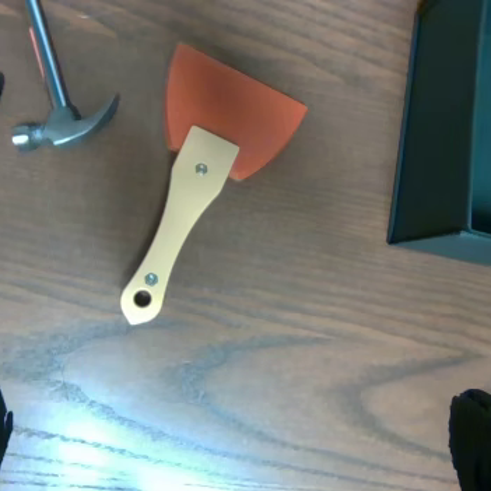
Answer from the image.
sideways and up-down gripper shift to the orange scraper at (231, 118): Right 0 cm; up 2 cm.
sideways and up-down gripper shift to the hammer at (66, 127): Left 10 cm; up 2 cm.
the scraper handle at (203, 165) L/R of the jaws: Left.
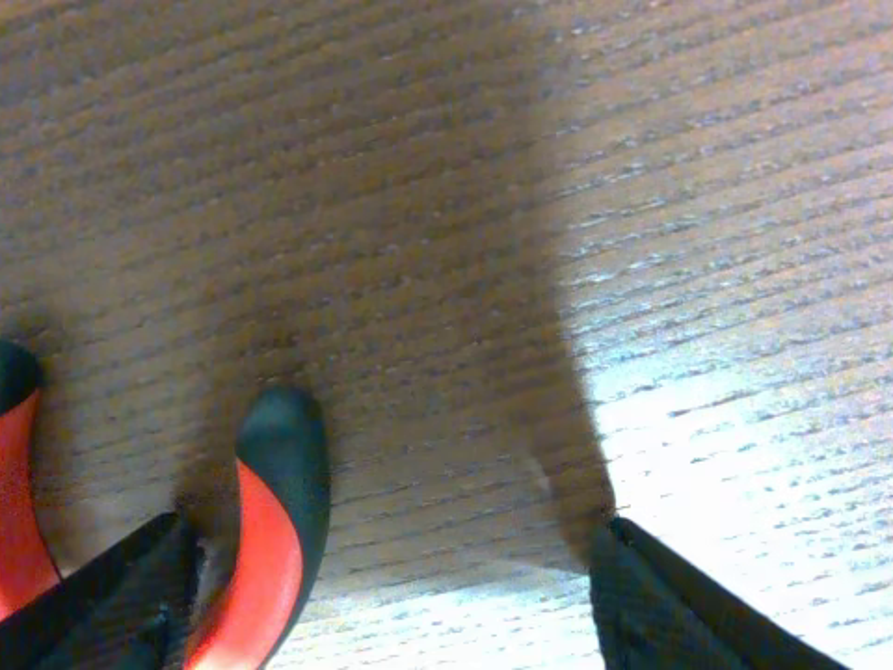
the pliers at (39, 622) L/R of the jaws: Left.
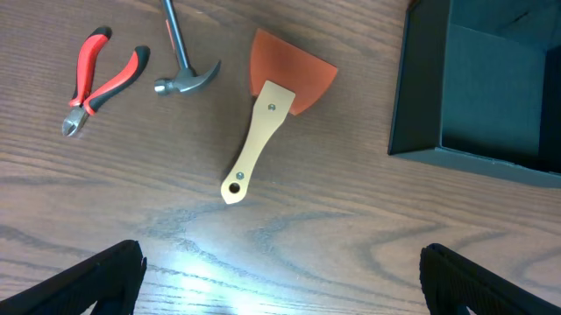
the hammer at (188, 82) L/R of the jaws: Left.
